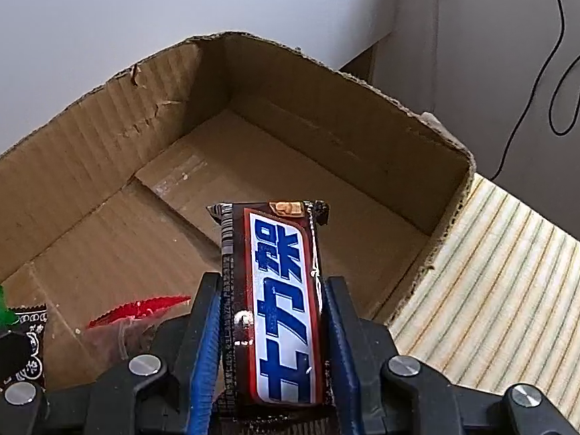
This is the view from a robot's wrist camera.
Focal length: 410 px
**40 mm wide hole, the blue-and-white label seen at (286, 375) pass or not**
Yes.

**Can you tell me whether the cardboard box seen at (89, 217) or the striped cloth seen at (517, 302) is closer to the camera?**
striped cloth

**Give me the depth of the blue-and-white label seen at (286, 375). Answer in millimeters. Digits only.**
92

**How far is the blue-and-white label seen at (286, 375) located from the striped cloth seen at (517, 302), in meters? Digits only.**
0.152

